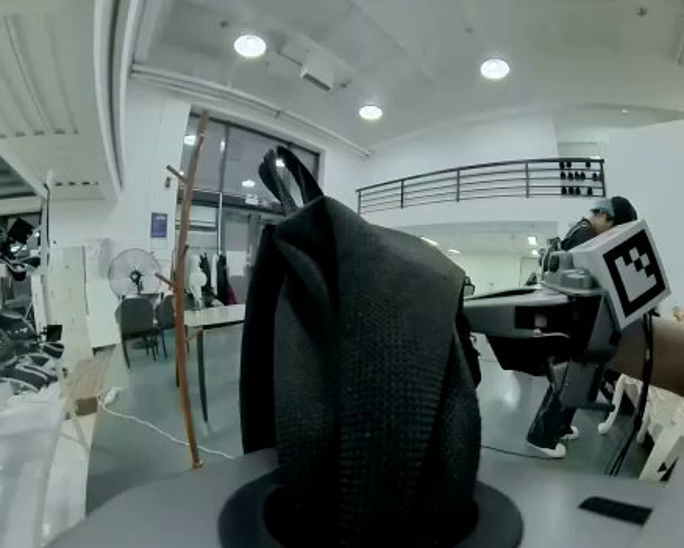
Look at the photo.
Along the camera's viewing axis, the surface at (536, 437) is 3ft out.
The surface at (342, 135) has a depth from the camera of 21ft.
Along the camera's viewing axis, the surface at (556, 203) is 12ft out.
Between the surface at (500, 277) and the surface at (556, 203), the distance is 7ft.
